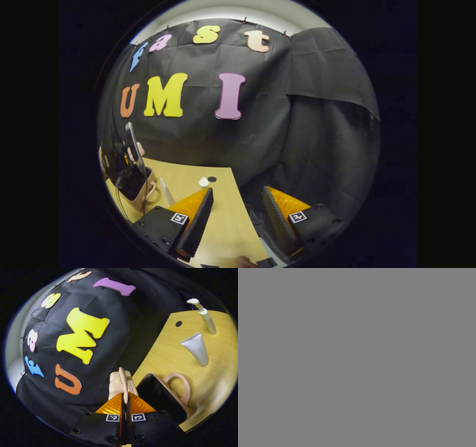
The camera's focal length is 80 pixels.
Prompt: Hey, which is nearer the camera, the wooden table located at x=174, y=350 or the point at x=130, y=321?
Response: wooden table located at x=174, y=350

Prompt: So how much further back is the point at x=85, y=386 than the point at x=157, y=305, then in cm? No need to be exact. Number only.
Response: 15

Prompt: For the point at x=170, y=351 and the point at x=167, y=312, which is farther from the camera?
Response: point at x=167, y=312

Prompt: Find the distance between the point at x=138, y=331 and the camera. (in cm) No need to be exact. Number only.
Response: 45

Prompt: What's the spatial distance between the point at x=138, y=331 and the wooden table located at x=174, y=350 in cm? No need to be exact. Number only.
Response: 24

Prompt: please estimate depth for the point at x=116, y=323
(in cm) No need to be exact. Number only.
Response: 41

